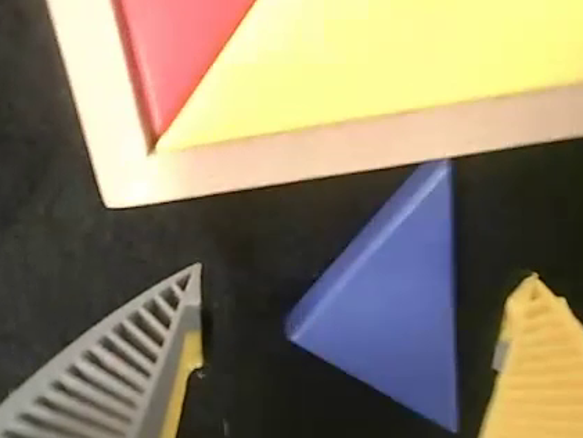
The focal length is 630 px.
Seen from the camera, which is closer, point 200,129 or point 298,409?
point 200,129

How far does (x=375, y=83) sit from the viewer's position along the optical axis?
112mm

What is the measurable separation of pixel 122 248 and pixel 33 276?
2.0 centimetres

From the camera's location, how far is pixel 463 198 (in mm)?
129

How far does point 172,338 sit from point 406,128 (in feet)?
0.184

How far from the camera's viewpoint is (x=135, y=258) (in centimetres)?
13.0

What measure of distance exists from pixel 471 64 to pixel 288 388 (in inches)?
3.18

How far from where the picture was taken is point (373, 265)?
0.129 meters

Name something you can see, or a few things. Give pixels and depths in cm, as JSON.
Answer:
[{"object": "tray", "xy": [369, 149], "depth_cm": 11.8}, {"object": "blue triangle", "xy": [388, 315], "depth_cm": 13.4}]

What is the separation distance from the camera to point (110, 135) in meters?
0.113

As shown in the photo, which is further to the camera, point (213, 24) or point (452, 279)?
point (452, 279)

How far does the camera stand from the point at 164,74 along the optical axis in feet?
0.356

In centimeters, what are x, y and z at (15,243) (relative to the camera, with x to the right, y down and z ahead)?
(-5.7, 0.5, 12.7)

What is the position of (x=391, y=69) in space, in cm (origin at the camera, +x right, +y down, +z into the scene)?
(1.7, -2.6, 11.1)

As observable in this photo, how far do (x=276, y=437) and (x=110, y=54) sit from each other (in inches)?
3.79

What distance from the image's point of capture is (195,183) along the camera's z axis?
119 mm

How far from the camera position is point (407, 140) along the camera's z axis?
0.118 metres
